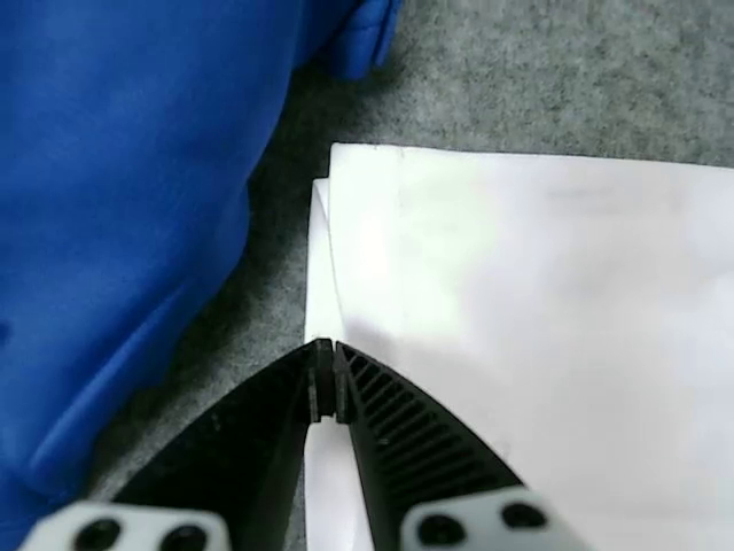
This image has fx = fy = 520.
Pixel (366, 206) vs pixel (44, 444): is the first one nearer the camera? Return a boolean.
Answer:
false
Pixel (682, 251) vs pixel (455, 454): is the first one nearer the camera? Return a boolean.
Answer:
false
Pixel (663, 318) vs pixel (98, 248): is the first one nearer the camera? Return a boolean.
Answer:
false
